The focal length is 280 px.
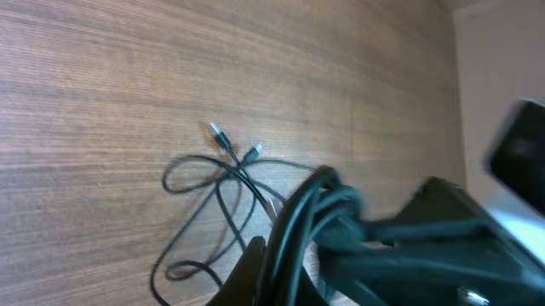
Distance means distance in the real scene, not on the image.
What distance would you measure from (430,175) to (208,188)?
50.5cm

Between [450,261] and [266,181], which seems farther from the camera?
[266,181]

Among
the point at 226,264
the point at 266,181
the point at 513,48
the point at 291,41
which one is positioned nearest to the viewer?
the point at 226,264

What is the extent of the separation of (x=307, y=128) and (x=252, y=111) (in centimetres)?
8.8

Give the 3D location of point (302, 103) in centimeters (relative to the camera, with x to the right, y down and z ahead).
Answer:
(3.9, -6.6, 36.4)

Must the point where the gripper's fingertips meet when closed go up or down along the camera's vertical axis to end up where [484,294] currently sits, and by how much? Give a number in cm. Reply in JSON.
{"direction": "down", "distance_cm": 2.5}

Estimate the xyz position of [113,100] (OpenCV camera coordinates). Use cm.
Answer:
(-13.3, -4.4, 23.0)

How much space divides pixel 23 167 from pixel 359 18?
0.478 meters

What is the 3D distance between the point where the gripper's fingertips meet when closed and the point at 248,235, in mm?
214

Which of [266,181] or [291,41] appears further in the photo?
[291,41]

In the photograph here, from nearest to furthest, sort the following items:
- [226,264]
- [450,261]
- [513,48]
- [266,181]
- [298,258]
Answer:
[298,258] → [450,261] → [226,264] → [266,181] → [513,48]

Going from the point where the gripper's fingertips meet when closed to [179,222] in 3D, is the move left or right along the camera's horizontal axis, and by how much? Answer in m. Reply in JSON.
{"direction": "left", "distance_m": 0.086}

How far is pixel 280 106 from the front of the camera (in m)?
0.340

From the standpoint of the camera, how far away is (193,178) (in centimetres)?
26.7

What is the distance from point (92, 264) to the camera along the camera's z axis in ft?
0.697

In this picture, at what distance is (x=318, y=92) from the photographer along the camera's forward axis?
1.258 ft

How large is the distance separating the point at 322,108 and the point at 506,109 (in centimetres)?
55.1

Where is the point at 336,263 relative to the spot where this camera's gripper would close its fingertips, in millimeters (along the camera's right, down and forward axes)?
(27, 11, 18)

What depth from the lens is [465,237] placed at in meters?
0.130

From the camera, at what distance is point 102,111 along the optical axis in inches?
8.81

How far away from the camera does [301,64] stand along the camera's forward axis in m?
0.368

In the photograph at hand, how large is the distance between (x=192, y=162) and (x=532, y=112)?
0.244m

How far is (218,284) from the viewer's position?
0.276 metres

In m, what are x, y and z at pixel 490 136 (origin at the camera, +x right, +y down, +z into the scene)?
(0.534, -0.042, 0.670)

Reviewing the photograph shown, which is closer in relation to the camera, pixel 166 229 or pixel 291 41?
pixel 166 229

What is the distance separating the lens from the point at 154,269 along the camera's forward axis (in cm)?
24.0

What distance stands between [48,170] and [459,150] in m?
0.804
